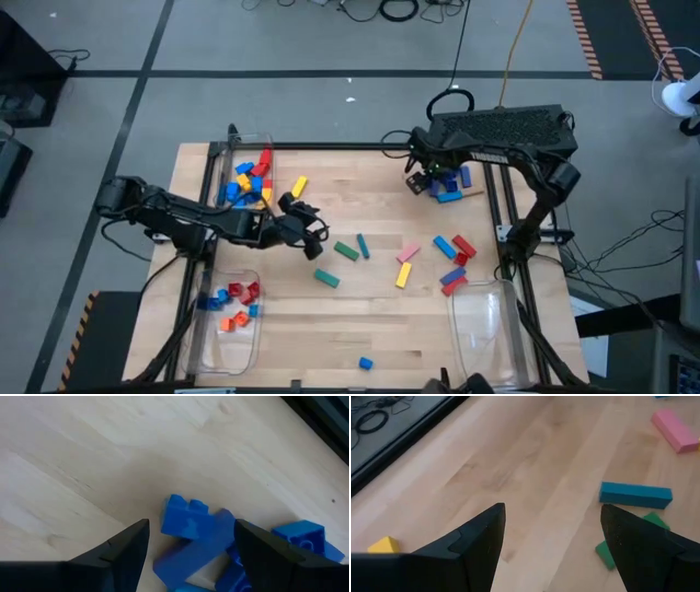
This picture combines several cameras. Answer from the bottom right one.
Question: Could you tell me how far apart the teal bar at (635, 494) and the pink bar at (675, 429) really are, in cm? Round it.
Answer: 13

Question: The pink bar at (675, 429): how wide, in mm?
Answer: 30

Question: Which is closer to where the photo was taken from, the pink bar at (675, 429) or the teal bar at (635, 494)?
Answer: teal bar

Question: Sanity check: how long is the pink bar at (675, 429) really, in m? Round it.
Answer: 0.08

